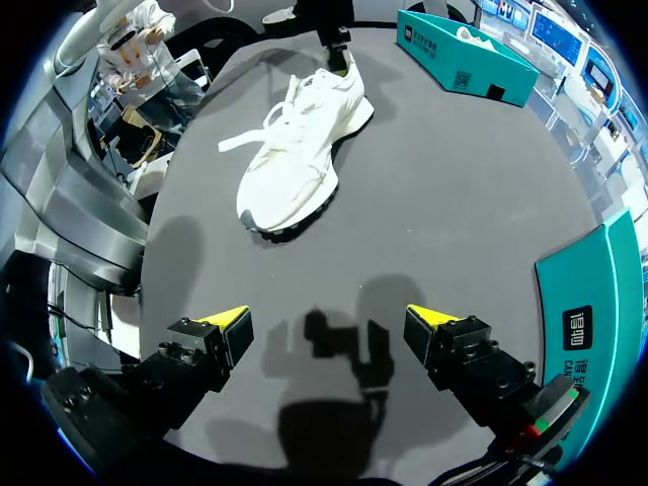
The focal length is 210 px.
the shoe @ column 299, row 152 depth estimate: 22.3 centimetres
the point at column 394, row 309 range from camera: 21.0 centimetres
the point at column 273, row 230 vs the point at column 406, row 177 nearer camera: the point at column 273, row 230
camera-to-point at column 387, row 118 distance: 32.0 centimetres
